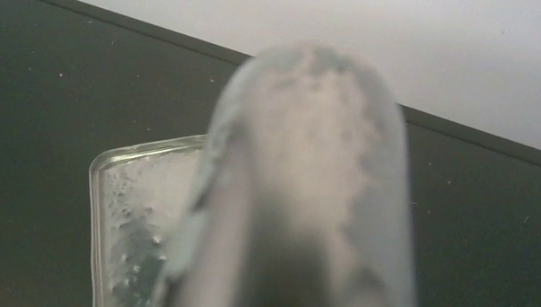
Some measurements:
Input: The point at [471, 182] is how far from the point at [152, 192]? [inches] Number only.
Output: 12.1
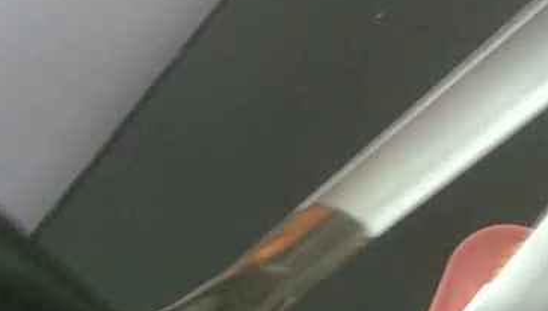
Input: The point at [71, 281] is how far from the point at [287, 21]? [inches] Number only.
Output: 19.0
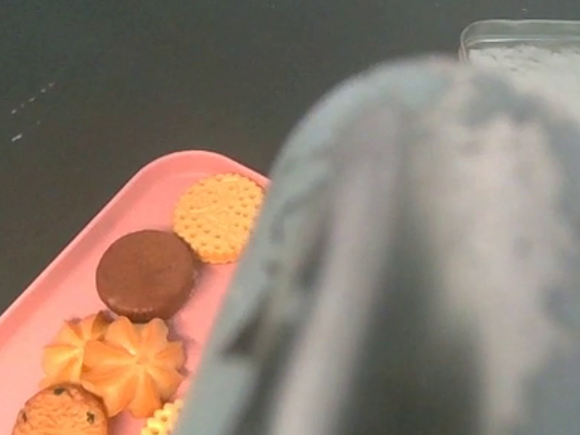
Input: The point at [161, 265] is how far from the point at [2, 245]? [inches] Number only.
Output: 3.6
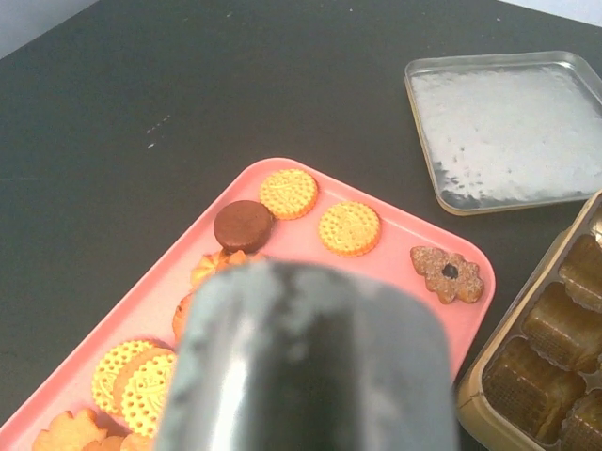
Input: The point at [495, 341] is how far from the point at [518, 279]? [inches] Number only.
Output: 3.6
